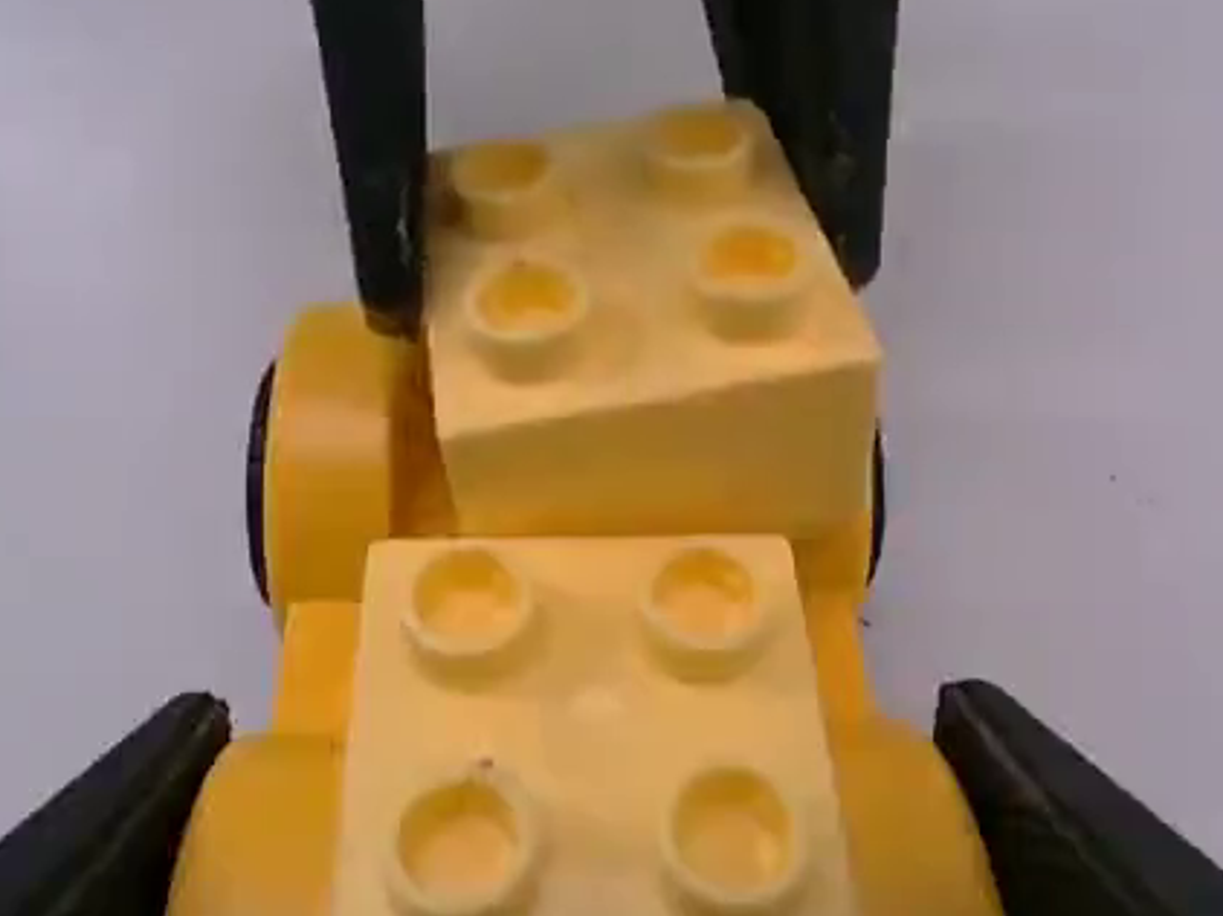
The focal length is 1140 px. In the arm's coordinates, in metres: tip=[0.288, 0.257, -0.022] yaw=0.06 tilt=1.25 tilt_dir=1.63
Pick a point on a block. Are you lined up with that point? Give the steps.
Block: at (647, 326)
Spot straight below the gripper: (597, 754)
Error right in the image: about 0.005 m
Error up in the image: about 0.020 m
Image right, in the arm's axes = (cos(yaw), sin(yaw)) = (cos(0.06), sin(0.06)) = (0.998, 0.060)
Image up, in the arm's axes = (-sin(yaw), cos(yaw)) = (-0.060, 0.998)
Move = error right * image right + error up * image up = 0.005 * (0.998, 0.060) + 0.020 * (-0.060, 0.998) = (0.004, 0.020) m
Goal = tip + move = (0.288, 0.257) + (0.004, 0.020) = (0.292, 0.277) m
Length of the move = sqrt(0.004^2 + 0.020^2) = 0.02040 m
Lined up (within 0.02 m)? 0.02040 >= 0.02, so no
